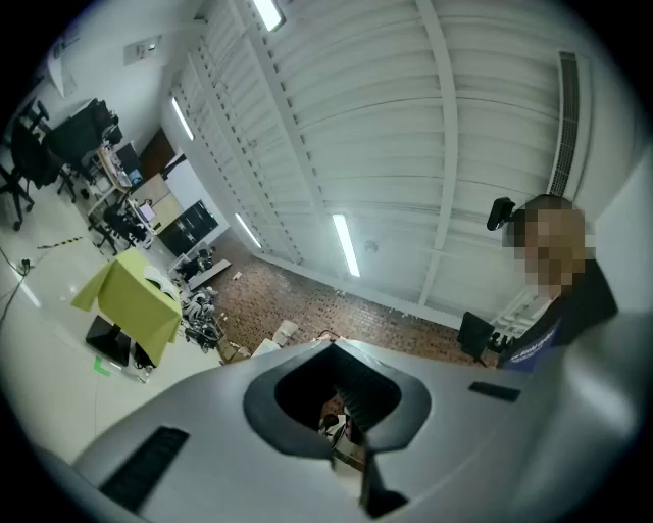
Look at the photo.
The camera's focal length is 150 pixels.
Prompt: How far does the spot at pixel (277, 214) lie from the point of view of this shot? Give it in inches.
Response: Somewhere near 133.5 in.

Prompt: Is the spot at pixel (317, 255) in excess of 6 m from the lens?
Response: no

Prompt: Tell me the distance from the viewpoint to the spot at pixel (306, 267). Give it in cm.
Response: 441.3 cm from the camera.

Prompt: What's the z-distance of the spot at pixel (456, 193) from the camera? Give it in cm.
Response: 125.2 cm, roughly.

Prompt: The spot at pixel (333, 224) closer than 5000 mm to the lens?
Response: yes

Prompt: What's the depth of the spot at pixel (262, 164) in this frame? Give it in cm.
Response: About 243.4 cm from the camera.

